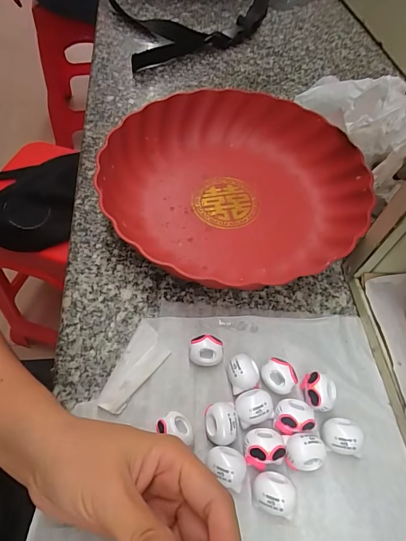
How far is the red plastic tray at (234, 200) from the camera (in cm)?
34.0
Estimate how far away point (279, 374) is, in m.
0.236
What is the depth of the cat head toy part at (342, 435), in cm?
22.6
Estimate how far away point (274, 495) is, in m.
0.198
